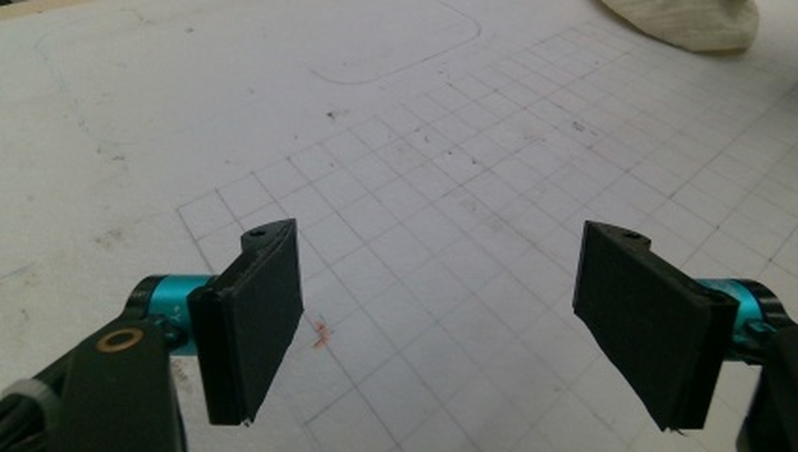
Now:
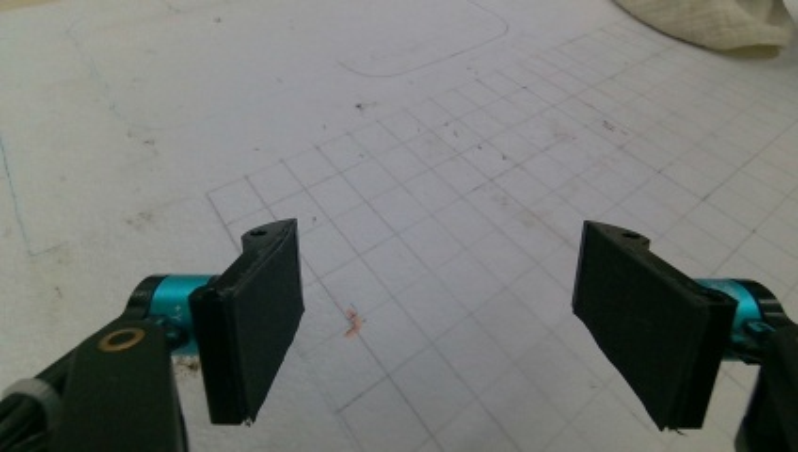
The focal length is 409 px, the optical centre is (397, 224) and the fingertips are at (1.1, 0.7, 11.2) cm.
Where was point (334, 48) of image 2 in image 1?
[306, 55]
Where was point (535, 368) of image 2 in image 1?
[501, 373]
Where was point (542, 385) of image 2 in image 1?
[508, 389]
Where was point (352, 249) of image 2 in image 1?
[322, 260]
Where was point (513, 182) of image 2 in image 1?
[482, 186]
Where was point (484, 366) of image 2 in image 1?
[451, 373]
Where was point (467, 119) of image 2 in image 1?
[438, 124]
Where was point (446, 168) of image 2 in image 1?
[416, 175]
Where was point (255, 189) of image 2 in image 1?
[225, 202]
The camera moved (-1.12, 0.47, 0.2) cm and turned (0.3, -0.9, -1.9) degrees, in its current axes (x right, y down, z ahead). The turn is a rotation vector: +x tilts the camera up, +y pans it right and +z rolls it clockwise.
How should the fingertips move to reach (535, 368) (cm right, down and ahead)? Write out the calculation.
Match in image 1: (501, 373)
Lens distortion: small
Without the rotation = (501, 373) rotated by (-0.3, 0.9, 1.9) degrees = (503, 380)
Parallax in x = 503 − 535 = -32 px
Pixels from centre = 503 − 397 = 106 px
Depth = (focal length × move right − pixels from centre × move ahead) / parallax = (409 × (-1.12) − 106 × 0.2) / (-32) = (-458.08 − 21.2) / (-32) = -479.28 / (-32) = 15.0 cm
Right of the camera = (x − centre x) × depth / focal length = (535 − 397) × 15.0 / 409 = 5.1 cm
Down from the camera = (y − centre y) × depth / focal length = (368 − 224) × 15.0 / 409 = 5.3 cm
From the fingertips = (right, down, depth) − fingertips = (5.1, 5.3, 15.0) − (1.1, 0.7, 11.2) = (4.0, 4.6, 3.8) cm
Would the fingertips close on that exact spot? no
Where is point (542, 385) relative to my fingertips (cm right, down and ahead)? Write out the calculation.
Match in image 1: (508, 389)
Lens distortion: small
Without the rotation = (508, 389) rotated by (-0.3, 0.9, 1.9) degrees = (510, 396)
Parallax in x = 510 − 542 = -32 px
Pixels from centre = 510 − 397 = 113 px
Depth = (focal length × move right − pixels from centre × move ahead) / parallax = (409 × (-1.12) − 113 × 0.2) / (-32) = (-458.08 − 22.6) / (-32) = -480.68 / (-32) = 15.0 cm
Right of the camera = (x − centre x) × depth / focal length = (542 − 397) × 15.0 / 409 = 5.3 cm
Down from the camera = (y − centre y) × depth / focal length = (385 − 224) × 15.0 / 409 = 5.9 cm
From the fingertips = (right, down, depth) − fingertips = (5.3, 5.9, 15.0) − (1.1, 0.7, 11.2) = (4.2, 5.2, 3.8) cm
Would the fingertips close on that exact spot? no
